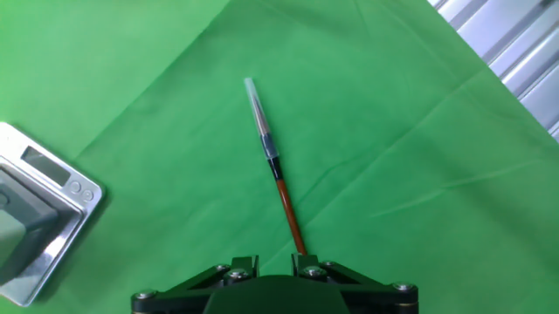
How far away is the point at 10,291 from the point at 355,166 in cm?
31.6

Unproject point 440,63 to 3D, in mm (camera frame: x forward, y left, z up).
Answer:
(326, -130, 74)

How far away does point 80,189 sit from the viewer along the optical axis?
335mm

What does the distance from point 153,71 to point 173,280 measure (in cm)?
18.2

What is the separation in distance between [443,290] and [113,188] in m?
0.299

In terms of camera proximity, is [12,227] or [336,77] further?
[336,77]

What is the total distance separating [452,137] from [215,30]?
0.217 metres

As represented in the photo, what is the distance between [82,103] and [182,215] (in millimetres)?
126

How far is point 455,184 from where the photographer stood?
335 millimetres

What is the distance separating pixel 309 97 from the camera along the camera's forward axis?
0.331 m

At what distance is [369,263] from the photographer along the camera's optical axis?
13.52 inches

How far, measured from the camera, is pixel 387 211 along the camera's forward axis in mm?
339

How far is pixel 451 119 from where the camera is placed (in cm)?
33.0

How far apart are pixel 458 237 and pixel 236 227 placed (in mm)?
191

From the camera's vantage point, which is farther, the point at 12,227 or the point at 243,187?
the point at 243,187

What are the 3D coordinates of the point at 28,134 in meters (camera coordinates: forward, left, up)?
(0.337, 0.216, 0.016)

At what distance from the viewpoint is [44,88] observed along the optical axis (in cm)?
33.3

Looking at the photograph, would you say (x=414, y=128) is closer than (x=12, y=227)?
No

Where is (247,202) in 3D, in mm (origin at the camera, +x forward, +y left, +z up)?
(340, 30, -43)

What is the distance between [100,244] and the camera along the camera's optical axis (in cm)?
34.5

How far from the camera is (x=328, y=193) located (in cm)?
33.8
